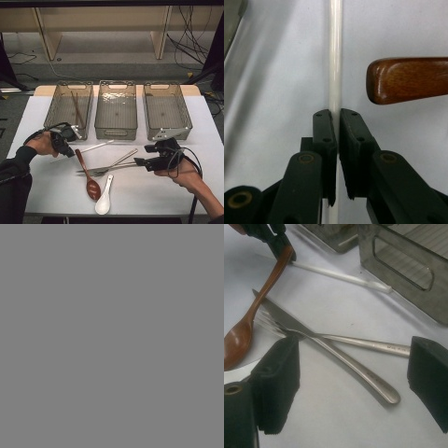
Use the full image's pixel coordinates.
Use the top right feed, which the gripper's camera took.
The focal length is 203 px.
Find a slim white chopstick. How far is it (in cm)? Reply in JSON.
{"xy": [335, 56], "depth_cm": 10.6}
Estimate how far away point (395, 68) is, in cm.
6.6
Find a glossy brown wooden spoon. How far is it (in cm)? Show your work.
Location: (442, 78)
Edges: (439, 57), (443, 94)
Apparent span = √((443 − 439)² + (94 − 57)²) = 37 px
Actual span ≈ 1.4 cm
Depth = focal length × actual span ÷ apparent span = 203 × 1.4 ÷ 37 = 7.7 cm
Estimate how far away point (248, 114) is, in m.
0.107
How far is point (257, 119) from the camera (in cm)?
10.7
